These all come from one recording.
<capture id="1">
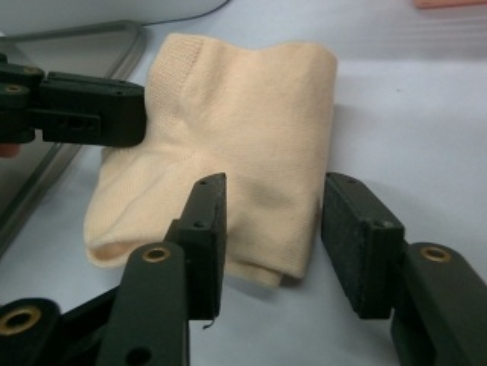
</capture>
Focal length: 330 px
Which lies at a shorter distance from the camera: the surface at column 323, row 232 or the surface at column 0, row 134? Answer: the surface at column 323, row 232
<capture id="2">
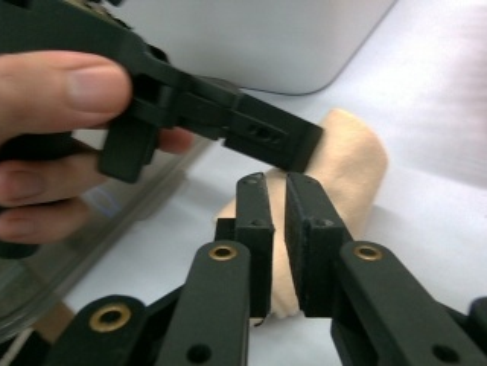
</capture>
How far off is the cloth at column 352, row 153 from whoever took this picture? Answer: about 136mm
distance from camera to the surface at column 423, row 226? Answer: about 156mm
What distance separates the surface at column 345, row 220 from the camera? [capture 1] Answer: about 78mm
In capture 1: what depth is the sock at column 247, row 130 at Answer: about 117mm
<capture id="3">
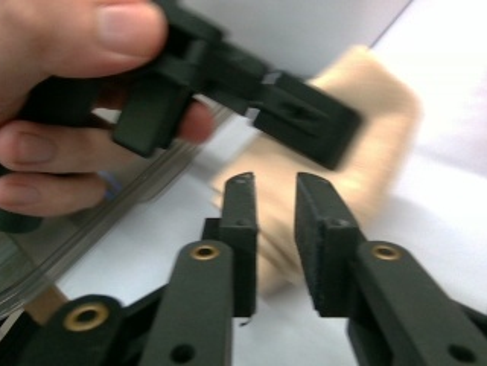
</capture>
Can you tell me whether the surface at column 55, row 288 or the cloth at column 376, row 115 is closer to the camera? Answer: the cloth at column 376, row 115
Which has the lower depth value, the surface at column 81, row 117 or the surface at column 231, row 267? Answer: the surface at column 231, row 267
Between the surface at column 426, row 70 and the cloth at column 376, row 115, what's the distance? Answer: about 129mm
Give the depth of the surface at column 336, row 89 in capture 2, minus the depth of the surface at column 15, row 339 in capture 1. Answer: 199mm
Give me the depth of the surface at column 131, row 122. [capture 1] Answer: about 137mm
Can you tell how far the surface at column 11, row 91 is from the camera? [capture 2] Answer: about 95mm
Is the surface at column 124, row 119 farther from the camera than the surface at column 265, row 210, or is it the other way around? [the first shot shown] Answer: the surface at column 124, row 119
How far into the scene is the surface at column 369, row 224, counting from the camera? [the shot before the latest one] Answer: about 163mm
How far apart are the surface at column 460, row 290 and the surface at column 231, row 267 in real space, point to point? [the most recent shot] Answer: about 107mm
